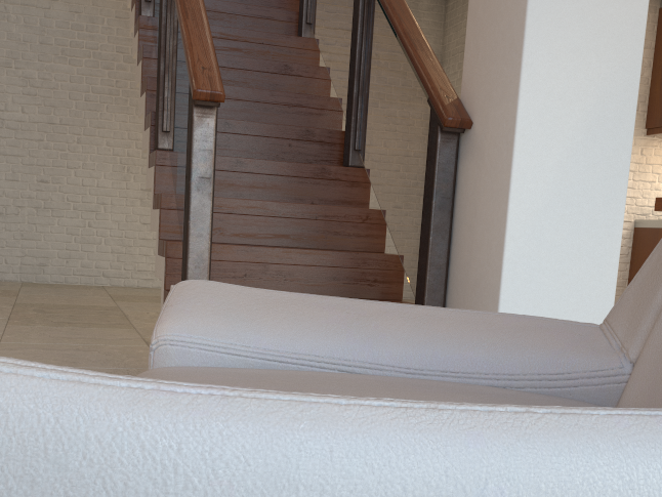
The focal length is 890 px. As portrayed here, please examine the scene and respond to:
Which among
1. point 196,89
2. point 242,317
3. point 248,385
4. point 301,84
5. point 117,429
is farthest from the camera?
point 301,84

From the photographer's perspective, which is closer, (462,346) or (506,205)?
(462,346)

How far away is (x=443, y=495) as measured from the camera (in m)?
0.43

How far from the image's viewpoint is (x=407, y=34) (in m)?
3.71

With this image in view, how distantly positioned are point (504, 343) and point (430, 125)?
2.28 metres

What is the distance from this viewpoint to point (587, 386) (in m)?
1.14

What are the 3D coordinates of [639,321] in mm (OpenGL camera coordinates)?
(395, -94, -1144)

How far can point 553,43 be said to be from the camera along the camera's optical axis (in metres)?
3.01

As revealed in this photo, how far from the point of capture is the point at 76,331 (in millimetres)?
4803

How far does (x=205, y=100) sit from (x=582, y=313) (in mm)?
1463

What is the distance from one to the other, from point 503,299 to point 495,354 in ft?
6.02

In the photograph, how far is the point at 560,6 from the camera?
3.01 m

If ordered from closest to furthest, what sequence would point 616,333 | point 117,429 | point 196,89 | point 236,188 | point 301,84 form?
point 117,429 < point 616,333 < point 196,89 < point 236,188 < point 301,84

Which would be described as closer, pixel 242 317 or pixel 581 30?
pixel 242 317

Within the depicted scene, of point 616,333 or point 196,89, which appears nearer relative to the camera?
point 616,333

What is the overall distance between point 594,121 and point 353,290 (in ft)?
3.90

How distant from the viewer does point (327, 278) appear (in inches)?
146

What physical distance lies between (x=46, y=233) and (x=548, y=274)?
6.07 m

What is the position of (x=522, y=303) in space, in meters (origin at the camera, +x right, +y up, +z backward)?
(0.64, -0.19, -3.02)

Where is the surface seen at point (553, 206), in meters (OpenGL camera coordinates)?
(0.74, 0.14, -3.04)

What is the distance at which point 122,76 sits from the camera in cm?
830

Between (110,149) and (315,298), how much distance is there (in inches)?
287

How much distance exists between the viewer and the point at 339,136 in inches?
176
